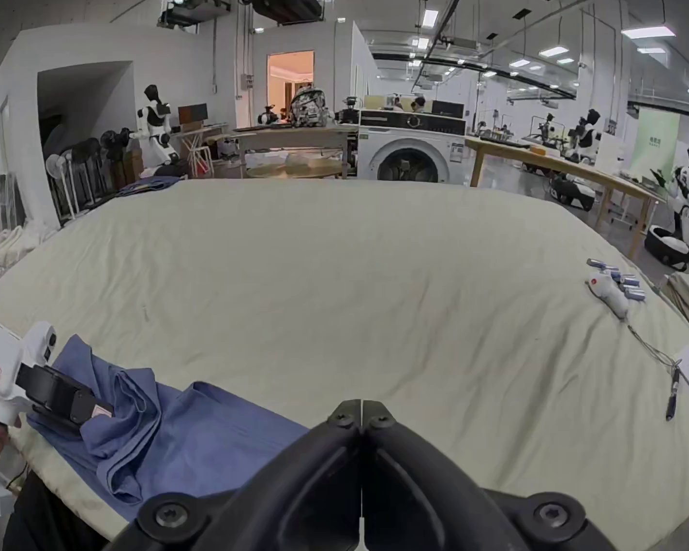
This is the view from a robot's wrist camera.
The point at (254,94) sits 17.6ft from the camera.
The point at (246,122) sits 17.9ft from the camera.
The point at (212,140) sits 16.3ft from the camera.
